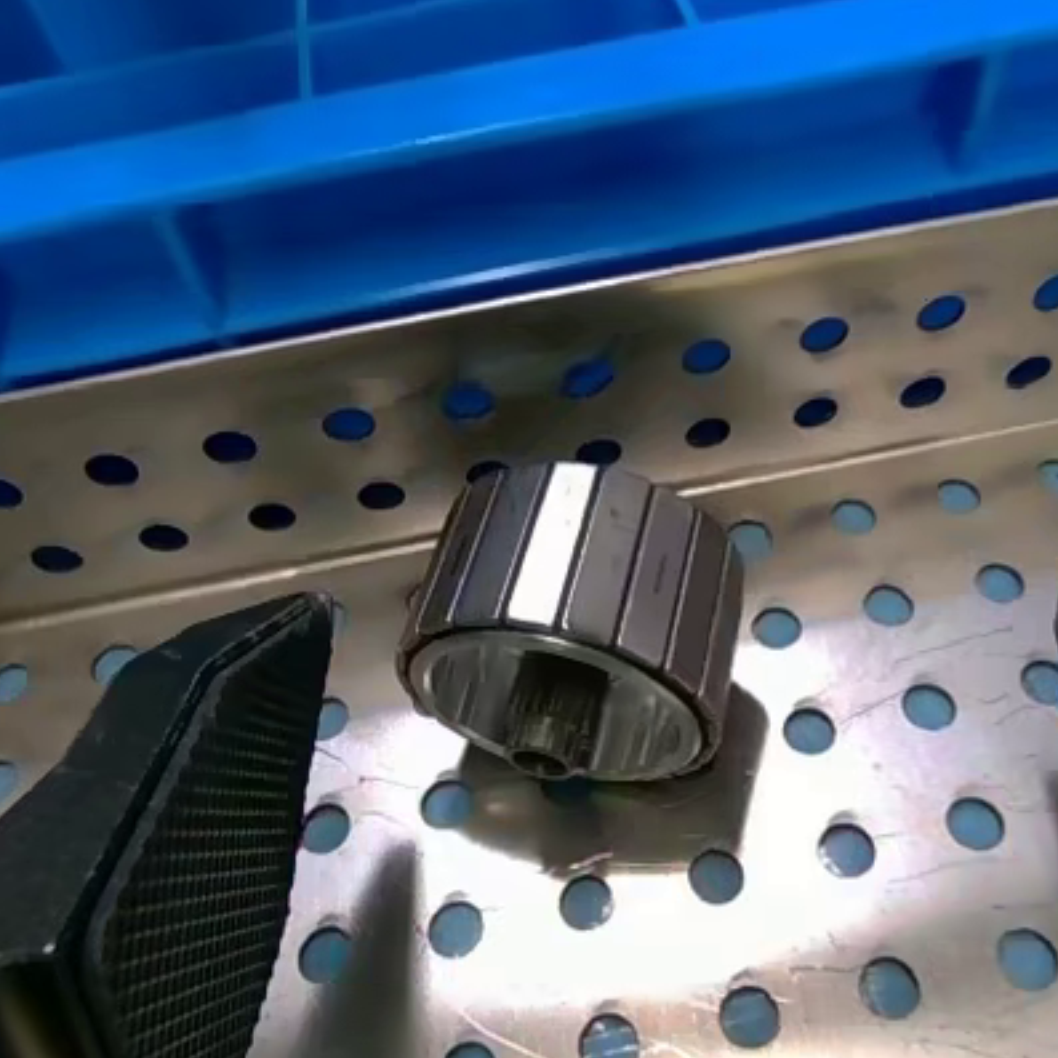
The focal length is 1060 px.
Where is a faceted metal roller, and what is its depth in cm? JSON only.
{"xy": [571, 632], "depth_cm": 9.6}
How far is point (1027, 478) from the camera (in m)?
0.139
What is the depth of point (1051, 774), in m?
0.116
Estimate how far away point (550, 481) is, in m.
0.103
